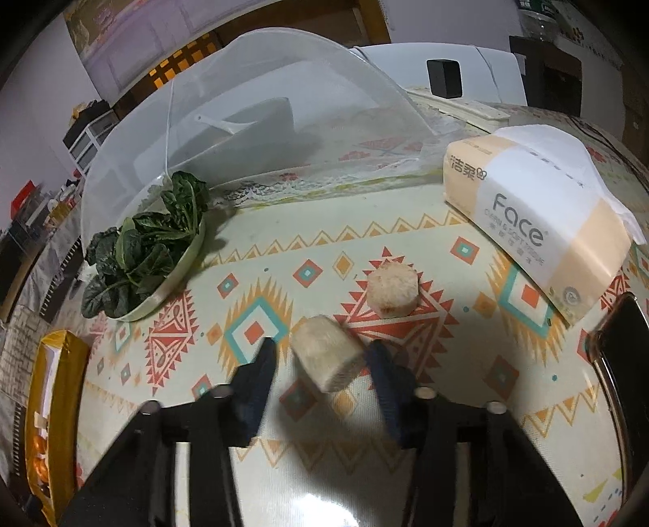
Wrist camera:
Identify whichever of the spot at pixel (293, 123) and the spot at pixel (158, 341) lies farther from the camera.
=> spot at pixel (293, 123)
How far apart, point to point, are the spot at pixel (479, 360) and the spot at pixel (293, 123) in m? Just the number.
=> 0.255
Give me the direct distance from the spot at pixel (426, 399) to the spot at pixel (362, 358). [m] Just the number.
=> 0.046
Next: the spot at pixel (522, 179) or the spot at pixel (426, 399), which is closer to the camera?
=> spot at pixel (426, 399)
